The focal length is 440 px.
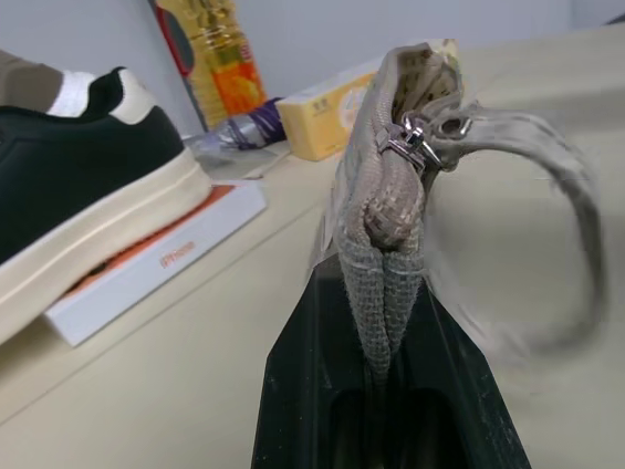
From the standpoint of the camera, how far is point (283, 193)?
382 millimetres

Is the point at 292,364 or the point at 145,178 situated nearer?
the point at 292,364

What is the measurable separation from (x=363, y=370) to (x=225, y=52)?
572 millimetres

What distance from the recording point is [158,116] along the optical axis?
32.0 centimetres

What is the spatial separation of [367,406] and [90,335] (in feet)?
0.844

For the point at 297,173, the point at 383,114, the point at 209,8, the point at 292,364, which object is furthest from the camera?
the point at 209,8

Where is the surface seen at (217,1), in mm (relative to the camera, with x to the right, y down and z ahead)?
(-120, -293, 545)

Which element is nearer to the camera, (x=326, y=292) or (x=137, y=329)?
(x=326, y=292)

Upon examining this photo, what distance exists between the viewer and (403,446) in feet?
0.206

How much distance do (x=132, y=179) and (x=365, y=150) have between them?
0.261m

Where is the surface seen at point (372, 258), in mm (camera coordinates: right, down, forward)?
(8, 3, 61)

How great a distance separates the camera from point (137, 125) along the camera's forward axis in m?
0.301

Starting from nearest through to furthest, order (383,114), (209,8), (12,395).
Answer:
(383,114) < (12,395) < (209,8)

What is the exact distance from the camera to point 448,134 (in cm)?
7.2

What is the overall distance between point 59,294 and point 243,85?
0.392m

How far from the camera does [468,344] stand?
6.2cm

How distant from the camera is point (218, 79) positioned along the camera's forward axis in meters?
0.565

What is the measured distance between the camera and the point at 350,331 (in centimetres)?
6.6

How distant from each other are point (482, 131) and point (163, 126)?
29.4cm

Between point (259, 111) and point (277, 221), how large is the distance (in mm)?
230

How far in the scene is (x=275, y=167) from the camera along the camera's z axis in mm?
450

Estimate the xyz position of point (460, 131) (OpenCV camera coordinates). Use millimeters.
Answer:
(24, -17, 71)

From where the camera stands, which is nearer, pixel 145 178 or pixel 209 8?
pixel 145 178
